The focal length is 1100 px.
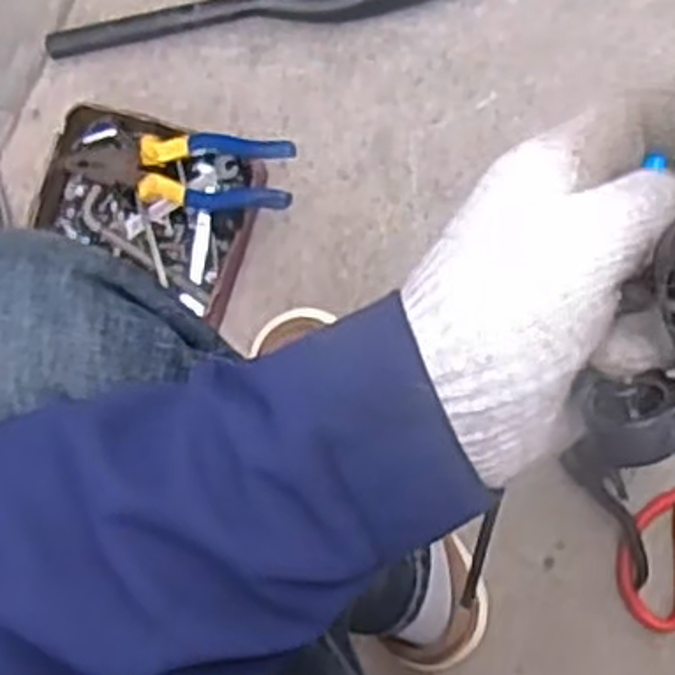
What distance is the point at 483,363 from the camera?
12.19 inches

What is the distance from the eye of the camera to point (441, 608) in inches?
28.91

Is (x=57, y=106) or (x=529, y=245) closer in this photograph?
(x=529, y=245)

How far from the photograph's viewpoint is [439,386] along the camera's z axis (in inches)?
12.39

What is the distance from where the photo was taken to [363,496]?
32.7 centimetres

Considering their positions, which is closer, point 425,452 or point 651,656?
point 425,452

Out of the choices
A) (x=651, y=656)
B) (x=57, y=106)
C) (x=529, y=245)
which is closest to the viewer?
(x=529, y=245)

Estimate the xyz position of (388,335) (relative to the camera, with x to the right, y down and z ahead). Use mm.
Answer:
(15, -1, 321)

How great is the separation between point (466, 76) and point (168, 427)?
0.596 m

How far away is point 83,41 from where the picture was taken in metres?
0.906

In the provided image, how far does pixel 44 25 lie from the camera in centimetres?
91.2

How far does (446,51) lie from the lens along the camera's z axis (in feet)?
2.836

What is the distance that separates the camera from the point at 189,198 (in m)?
0.838

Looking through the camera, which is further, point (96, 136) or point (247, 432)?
point (96, 136)

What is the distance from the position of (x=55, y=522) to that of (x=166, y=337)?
11.7cm

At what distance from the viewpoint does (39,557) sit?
1.073 ft

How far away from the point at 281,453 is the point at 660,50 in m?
0.628

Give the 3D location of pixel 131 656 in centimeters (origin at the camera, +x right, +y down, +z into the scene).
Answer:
(-5.6, 8.8, 32.3)

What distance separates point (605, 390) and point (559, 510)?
0.513m

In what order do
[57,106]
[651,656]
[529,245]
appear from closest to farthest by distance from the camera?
[529,245], [651,656], [57,106]

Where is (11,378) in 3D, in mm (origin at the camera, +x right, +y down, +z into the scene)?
(-110, 13, 391)

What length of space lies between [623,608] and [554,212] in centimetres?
56.8

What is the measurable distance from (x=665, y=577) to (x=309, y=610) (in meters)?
0.542
